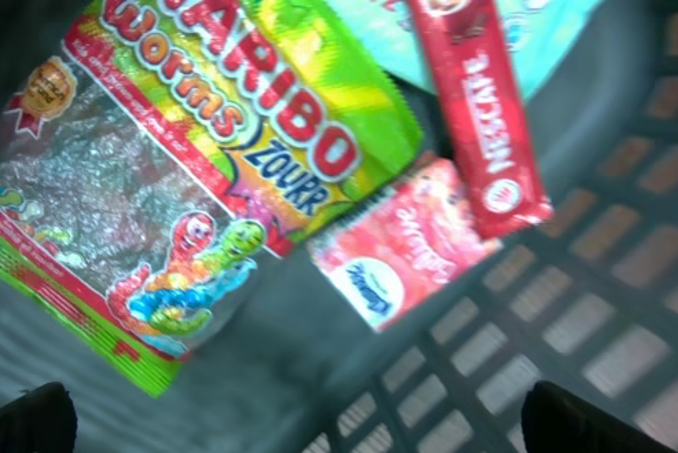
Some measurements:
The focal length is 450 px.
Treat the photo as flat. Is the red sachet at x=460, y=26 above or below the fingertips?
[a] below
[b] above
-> b
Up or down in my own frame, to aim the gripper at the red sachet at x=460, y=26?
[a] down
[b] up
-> b
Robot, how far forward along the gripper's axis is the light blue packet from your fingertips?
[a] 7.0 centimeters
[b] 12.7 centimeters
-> b
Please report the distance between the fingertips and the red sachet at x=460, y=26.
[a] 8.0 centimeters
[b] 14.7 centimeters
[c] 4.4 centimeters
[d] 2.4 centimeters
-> b
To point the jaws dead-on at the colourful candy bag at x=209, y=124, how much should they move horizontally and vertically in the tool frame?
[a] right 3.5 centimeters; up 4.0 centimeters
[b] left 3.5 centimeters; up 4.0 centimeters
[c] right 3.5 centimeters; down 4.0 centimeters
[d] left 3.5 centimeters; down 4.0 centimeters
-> b
